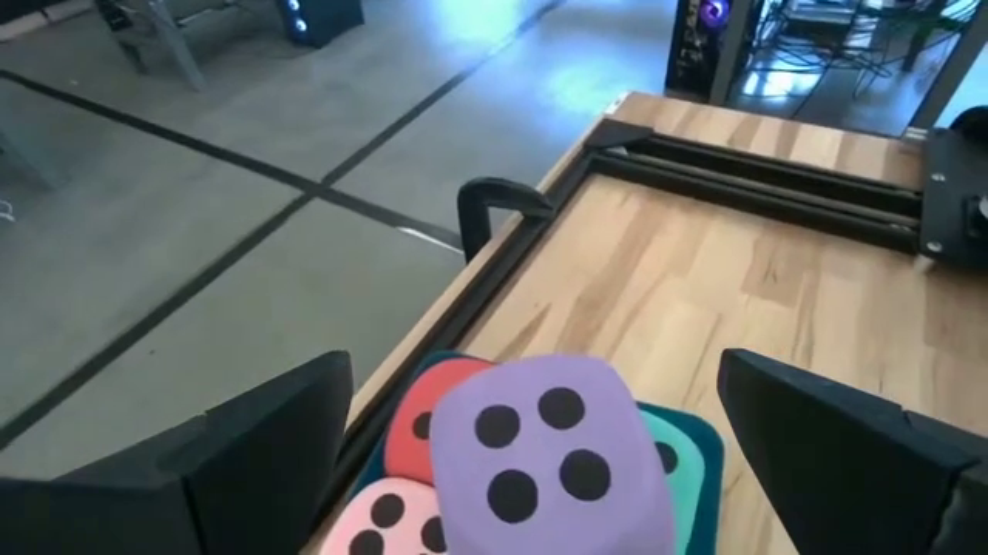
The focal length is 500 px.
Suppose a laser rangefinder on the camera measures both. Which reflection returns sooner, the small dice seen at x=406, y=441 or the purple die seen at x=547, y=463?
the purple die
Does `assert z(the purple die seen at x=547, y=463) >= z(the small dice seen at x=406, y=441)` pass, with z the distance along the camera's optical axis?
no
